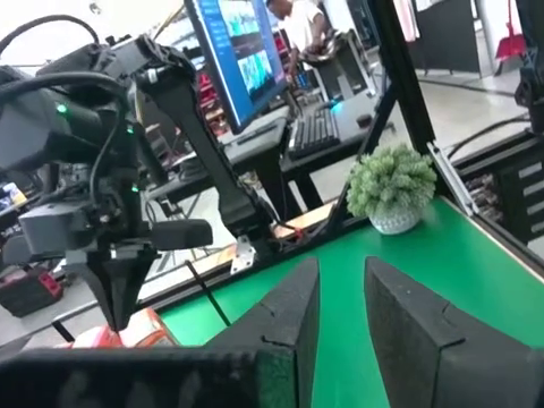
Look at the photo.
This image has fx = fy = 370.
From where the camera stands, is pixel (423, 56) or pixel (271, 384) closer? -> Pixel (271, 384) is in front.
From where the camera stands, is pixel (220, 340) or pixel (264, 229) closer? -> Pixel (220, 340) is in front.
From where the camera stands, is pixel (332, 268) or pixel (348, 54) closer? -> Pixel (332, 268) is in front.
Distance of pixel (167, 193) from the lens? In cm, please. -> The depth is 119.7 cm.
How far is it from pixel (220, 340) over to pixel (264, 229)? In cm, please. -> Around 68.0 cm.
